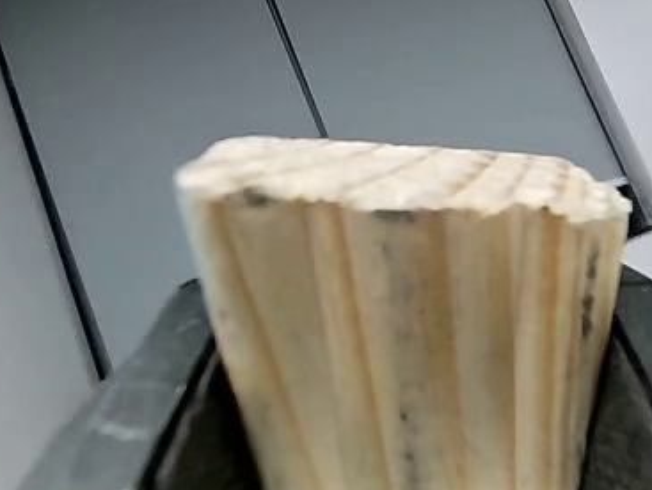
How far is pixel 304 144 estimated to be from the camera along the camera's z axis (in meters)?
0.072

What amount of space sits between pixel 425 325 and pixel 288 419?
21mm

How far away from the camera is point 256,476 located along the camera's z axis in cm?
7.3

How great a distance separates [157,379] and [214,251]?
1.6 centimetres

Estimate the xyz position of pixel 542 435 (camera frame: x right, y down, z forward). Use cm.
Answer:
(2.6, 2.3, 6.3)

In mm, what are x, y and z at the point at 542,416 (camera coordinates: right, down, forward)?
(26, 21, 62)

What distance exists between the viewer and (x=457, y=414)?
62mm

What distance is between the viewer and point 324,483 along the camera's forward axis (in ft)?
0.226

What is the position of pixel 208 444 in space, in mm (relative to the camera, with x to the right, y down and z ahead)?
(-13, 22, 62)

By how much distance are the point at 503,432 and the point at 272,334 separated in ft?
0.098

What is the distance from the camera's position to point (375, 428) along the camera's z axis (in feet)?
0.210

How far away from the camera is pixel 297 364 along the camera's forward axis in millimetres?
63

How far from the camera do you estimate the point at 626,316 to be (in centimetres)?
6.3

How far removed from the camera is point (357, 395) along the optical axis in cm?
6.3

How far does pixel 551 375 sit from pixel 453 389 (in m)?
0.012

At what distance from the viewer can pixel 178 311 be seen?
0.235ft
